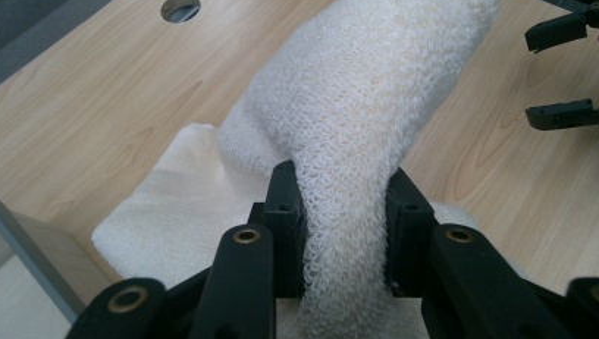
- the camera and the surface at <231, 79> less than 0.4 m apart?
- Yes
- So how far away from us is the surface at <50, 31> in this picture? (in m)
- About 1.22 m
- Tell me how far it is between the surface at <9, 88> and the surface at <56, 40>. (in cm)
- About 111 cm
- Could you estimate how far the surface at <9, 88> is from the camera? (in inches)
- About 14 in
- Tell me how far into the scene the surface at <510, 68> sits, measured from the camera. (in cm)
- About 32 cm
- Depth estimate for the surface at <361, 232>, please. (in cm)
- About 8 cm
